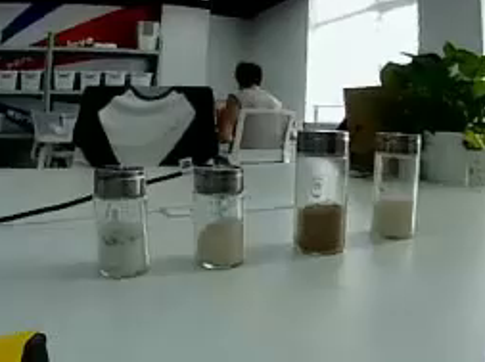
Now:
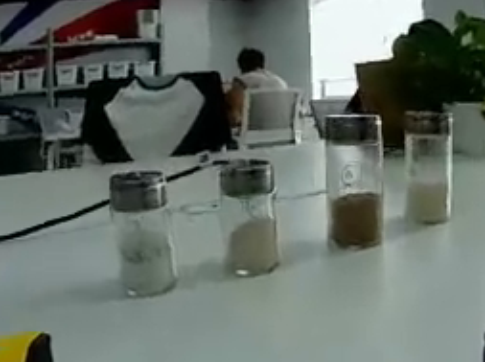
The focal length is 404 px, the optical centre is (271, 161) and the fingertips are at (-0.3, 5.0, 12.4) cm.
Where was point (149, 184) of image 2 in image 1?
[129, 175]
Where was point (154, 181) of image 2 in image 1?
[134, 173]
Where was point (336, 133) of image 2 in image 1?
[306, 145]
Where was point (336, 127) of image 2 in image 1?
[306, 140]
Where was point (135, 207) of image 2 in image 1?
[115, 195]
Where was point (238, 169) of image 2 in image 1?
[212, 170]
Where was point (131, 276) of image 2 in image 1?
[106, 260]
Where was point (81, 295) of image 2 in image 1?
[57, 273]
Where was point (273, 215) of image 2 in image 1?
[241, 217]
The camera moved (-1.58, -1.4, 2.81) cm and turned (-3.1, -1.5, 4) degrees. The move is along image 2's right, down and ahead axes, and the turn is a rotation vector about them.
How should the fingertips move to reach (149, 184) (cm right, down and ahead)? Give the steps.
Match in image 1: (129, 175)
Lens distortion: small
Corrected for the turn = (129, 175) rotated by (3.1, 1.5, -4) degrees = (141, 163)
Disparity in y = 163 − 184 = -21 px
Pixels from centre = 163 − 161 = 2 px
Depth = (focal length × move down − pixels from centre × move ahead) ÷ disparity = (404 × (-1.4) − 2 × 2.81) ÷ (-21) = (-565.6 − 5.62) ÷ (-21) = -571.22 ÷ (-21) = 27.2 cm
Right of the camera ≈ -8.6 cm
Down from the camera ≈ 1.6 cm
From the fingertips = (right, down, depth) − fingertips = (-8.6, 1.6, 27.2) − (-0.3, 5.0, 12.4) = (-8.3, -3.4, 14.8) cm
Would the fingertips close on that exact spot? no
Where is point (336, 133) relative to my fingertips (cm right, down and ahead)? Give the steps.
Match in image 1: (306, 145)
Lens distortion: small
Corrected for the turn = (306, 145) rotated by (3.1, 1.5, -4) degrees = (315, 120)
Disparity in x = 315 − 336 = -21 px
Pixels from centre = 315 − 271 = 44 px
Depth = (focal length × move right − pixels from centre × move ahead) ÷ disparity = (404 × (-1.58) − 44 × 2.81) ÷ (-21) = (-638.32 − 123.64) ÷ (-21) = -761.96 ÷ (-21) = 36.3 cm
Right of the camera = (x − centre x) × depth ÷ focal length = (336 − 271) × 36.3 ÷ 404 = 5.8 cm
Down from the camera = (y − centre y) × depth ÷ focal length = (133 − 161) × 36.3 ÷ 404 = -2.5 cm
From the fingertips = (right, down, depth) − fingertips = (5.8, -2.5, 36.3) − (-0.3, 5.0, 12.4) = (6.1, -7.5, 23.9) cm
Would the fingertips close on that exact spot? no
